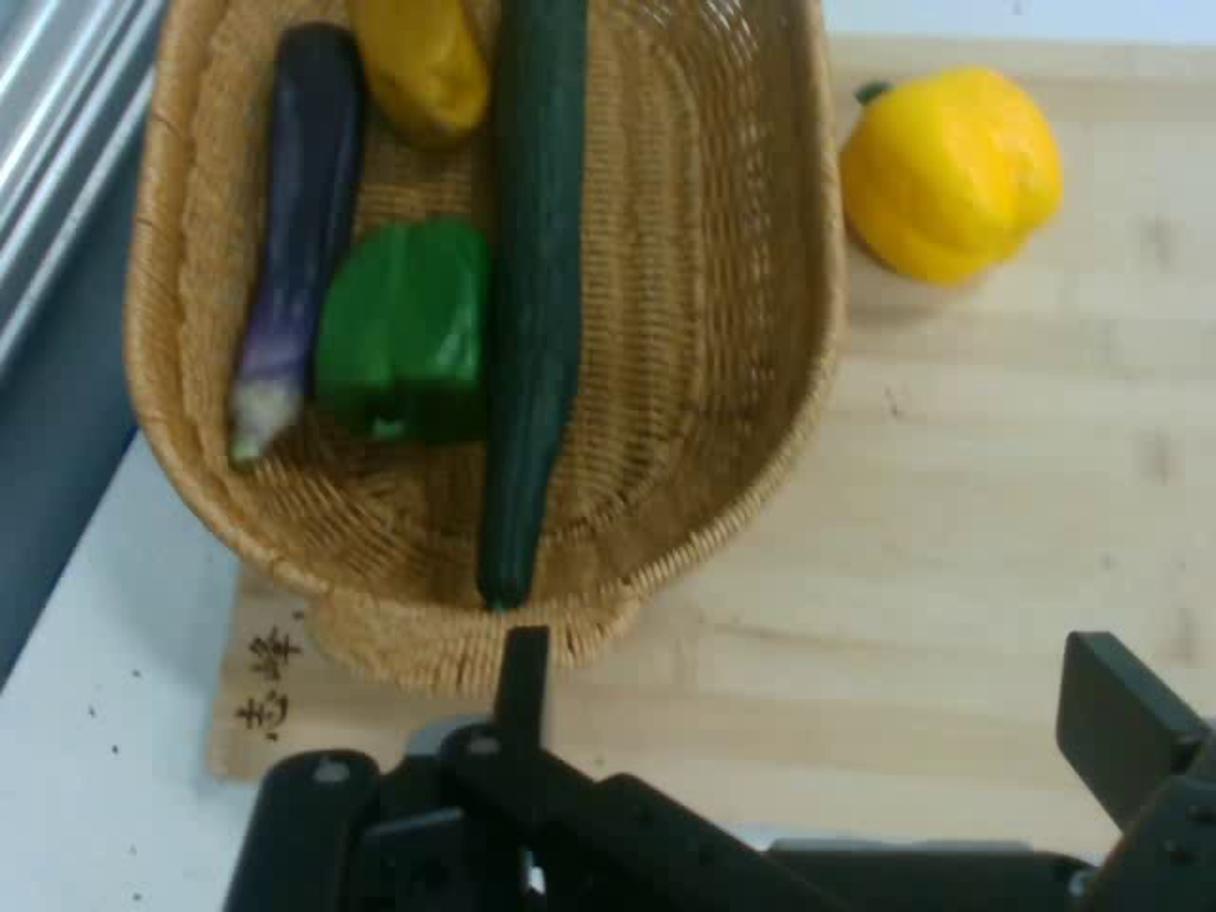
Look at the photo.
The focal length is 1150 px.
Which would be the incorrect pick if the instruction was 'take the one on the left in this view', the dark purple eggplant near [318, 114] or the cucumber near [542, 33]?

the cucumber

To drag the dark purple eggplant away from the centre of the photo, which way should it be pulled, right or left?

left

Which has less clearance from the photo's bottom edge, the dark purple eggplant or the green pepper near [403, 322]?

the green pepper

